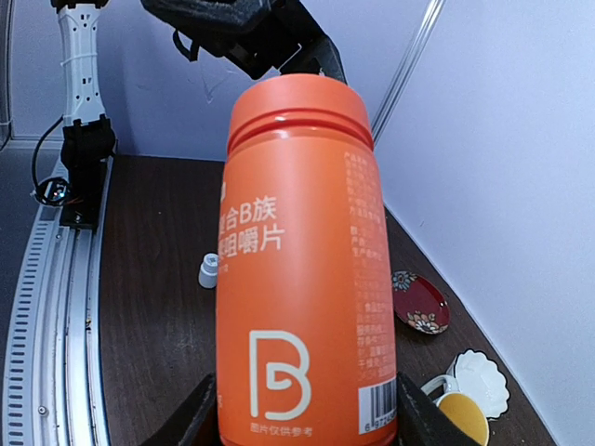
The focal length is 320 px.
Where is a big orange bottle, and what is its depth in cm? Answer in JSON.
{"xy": [307, 355], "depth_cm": 6.5}
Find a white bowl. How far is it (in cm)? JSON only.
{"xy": [480, 380], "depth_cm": 45.6}
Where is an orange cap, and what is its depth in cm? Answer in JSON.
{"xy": [290, 92], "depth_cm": 8.5}
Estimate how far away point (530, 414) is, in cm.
43.6
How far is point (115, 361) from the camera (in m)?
0.309
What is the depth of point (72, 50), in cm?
33.7
